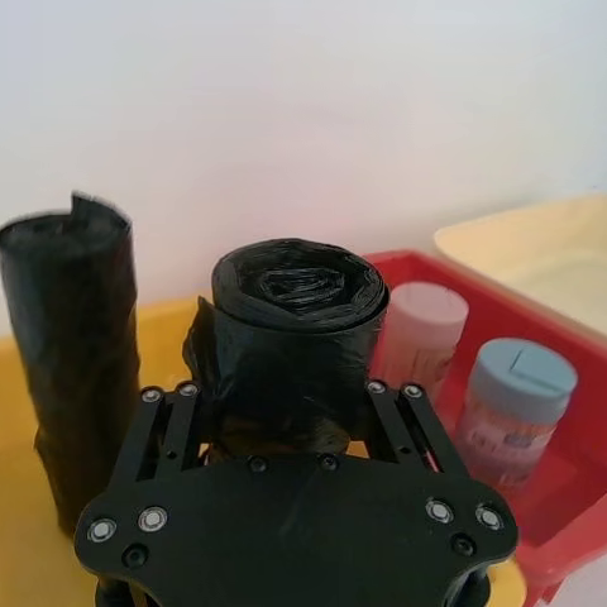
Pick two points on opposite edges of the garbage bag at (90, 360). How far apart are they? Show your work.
Physical size ≈ 4.2 cm
Edges: (26, 373), (136, 351)
Apparent size = √((136 - 26)² + (373 - 351)²) = 112 px
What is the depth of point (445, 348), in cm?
31.5
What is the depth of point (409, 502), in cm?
10.4
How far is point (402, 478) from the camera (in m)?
0.110
